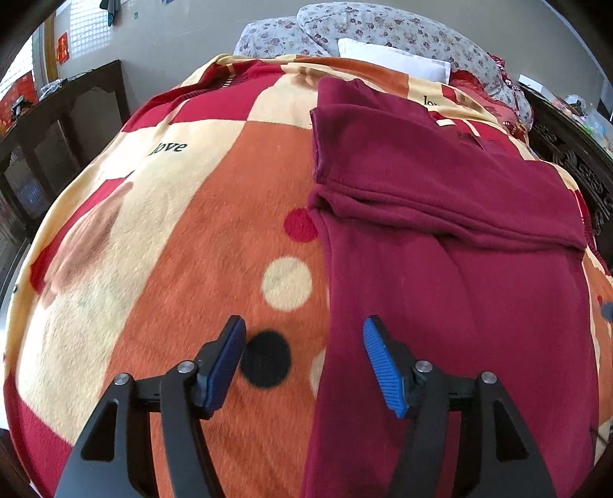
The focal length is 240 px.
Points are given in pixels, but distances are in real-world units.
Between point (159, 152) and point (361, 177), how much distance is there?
0.682 feet

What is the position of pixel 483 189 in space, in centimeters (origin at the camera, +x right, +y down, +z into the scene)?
(17.5, -6.7, 17.5)

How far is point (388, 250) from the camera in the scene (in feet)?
0.50

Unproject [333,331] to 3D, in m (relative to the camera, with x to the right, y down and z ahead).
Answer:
(0.015, 0.040, 0.125)

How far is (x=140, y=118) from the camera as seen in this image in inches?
10.27

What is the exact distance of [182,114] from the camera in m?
0.24

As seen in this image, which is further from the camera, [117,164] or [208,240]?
[117,164]

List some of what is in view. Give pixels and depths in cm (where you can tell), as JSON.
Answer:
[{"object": "white pillow", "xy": [390, 61]}, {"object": "maroon garment", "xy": [440, 268], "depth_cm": 14.1}]

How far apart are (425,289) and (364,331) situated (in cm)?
5.3

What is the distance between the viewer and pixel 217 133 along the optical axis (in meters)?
0.21

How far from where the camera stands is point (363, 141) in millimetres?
169

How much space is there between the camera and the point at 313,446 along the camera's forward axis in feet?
0.29

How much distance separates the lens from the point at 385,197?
15.9cm

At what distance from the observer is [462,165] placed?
18.3 centimetres

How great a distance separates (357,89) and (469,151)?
13.7 cm

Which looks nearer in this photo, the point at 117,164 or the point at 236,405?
the point at 236,405

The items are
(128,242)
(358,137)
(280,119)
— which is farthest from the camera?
(280,119)

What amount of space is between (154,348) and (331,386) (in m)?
0.10
